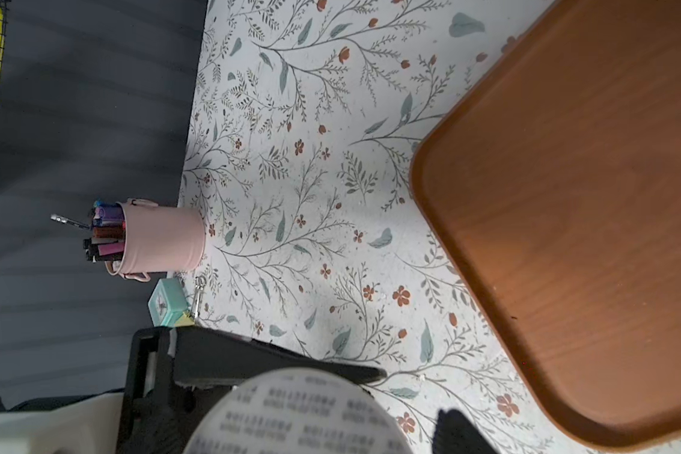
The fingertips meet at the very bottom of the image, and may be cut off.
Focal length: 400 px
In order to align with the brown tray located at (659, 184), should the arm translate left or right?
right
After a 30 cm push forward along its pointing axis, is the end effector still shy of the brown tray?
no
